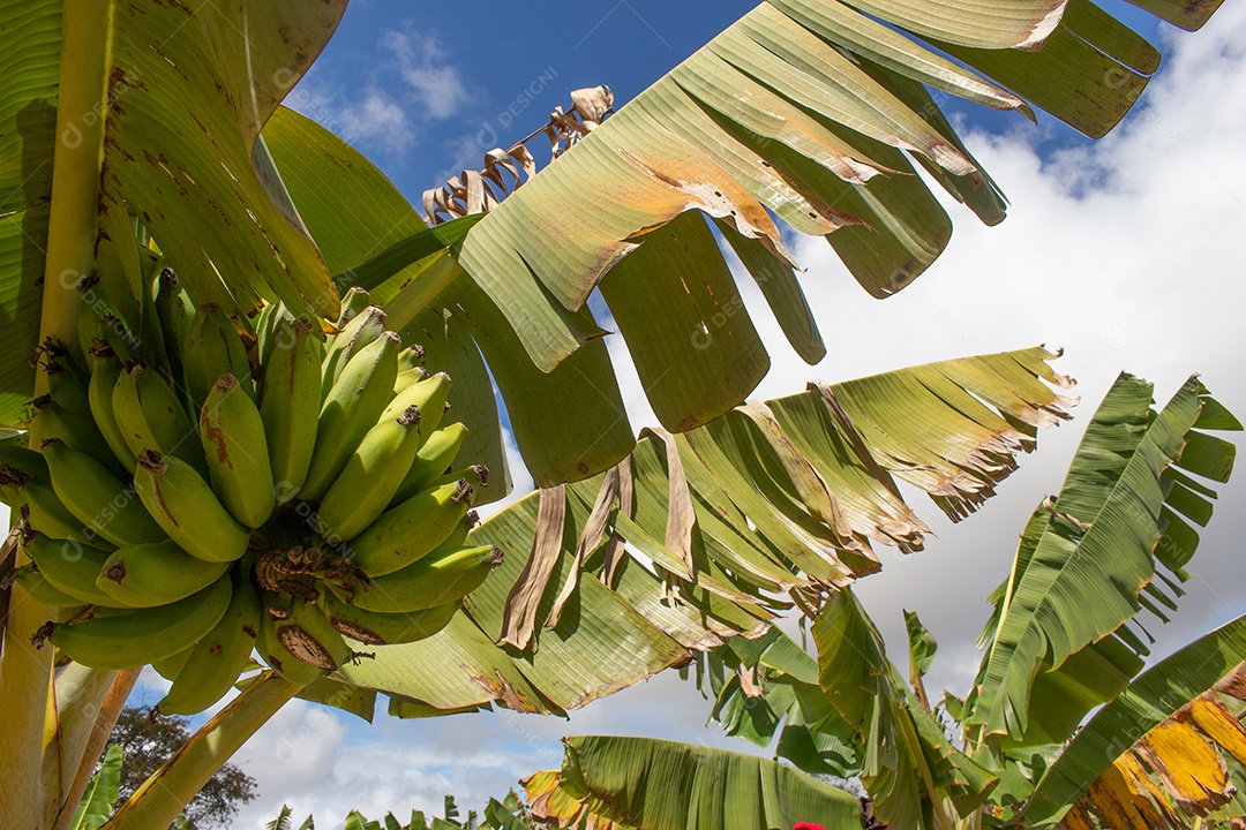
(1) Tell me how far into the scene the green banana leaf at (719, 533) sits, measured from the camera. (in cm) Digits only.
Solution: 169.1
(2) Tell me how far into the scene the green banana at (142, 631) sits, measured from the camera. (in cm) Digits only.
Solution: 80.9
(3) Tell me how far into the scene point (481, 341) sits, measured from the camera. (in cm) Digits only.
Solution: 129.6
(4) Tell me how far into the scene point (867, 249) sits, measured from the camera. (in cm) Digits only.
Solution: 120.1
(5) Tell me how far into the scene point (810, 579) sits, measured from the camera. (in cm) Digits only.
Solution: 165.7
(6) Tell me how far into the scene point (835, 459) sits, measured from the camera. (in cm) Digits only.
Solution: 184.1
